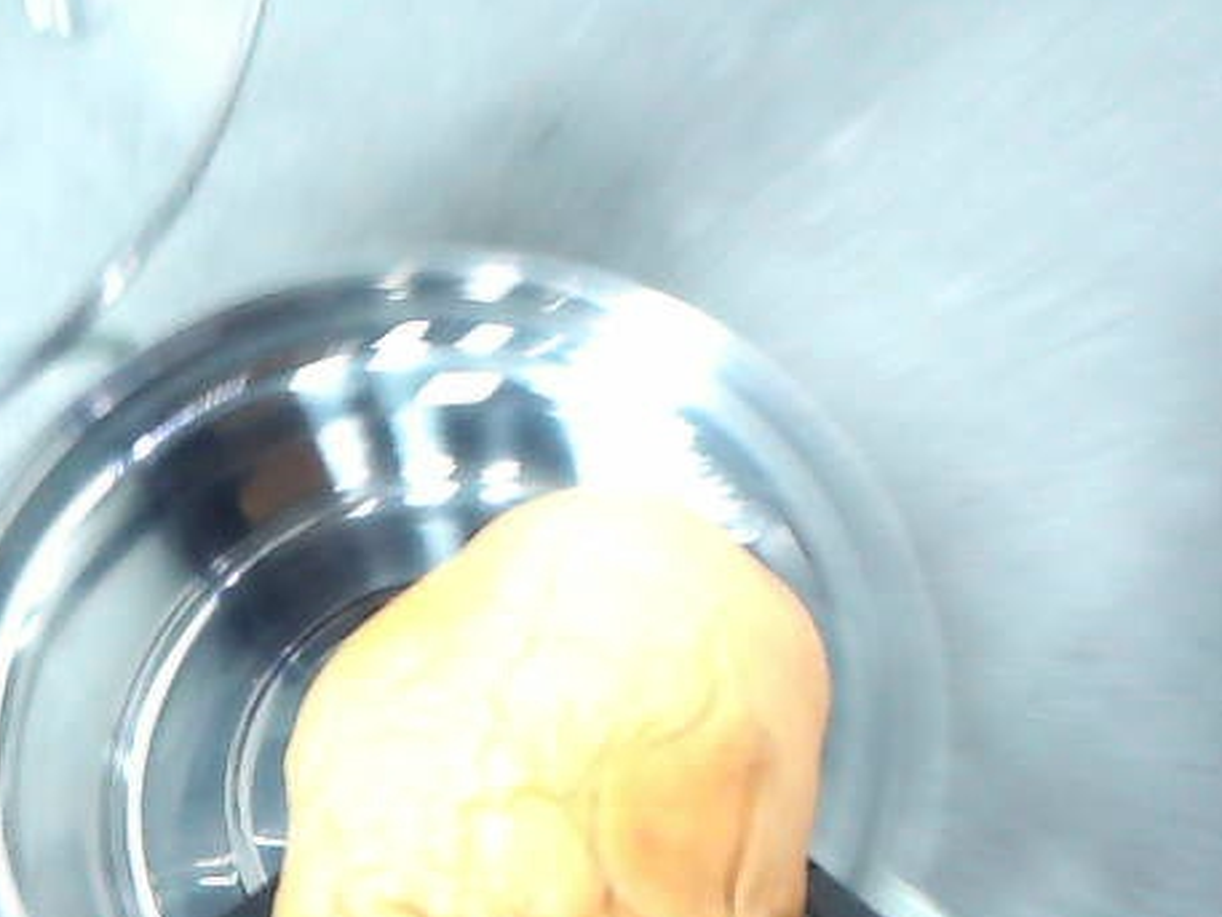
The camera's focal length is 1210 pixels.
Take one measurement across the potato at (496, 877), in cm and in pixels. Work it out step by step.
True span ≈ 4.6 cm
Endpoints: (283, 864), (806, 897)
Span in pixels = √((806 − 283)² + (897 − 864)²) = 524 px
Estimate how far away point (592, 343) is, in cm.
31.2
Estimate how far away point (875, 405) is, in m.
0.47
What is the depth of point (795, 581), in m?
0.31
